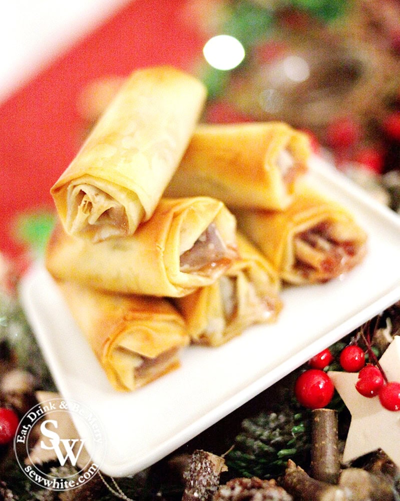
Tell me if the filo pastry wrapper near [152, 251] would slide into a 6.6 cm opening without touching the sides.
Yes.

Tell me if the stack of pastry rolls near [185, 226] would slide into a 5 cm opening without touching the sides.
No.

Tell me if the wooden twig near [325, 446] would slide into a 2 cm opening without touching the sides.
Yes.

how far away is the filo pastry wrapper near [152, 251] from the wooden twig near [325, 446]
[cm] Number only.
10

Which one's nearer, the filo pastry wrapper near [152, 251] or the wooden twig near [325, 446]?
wooden twig

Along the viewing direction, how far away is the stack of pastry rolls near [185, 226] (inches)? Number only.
11

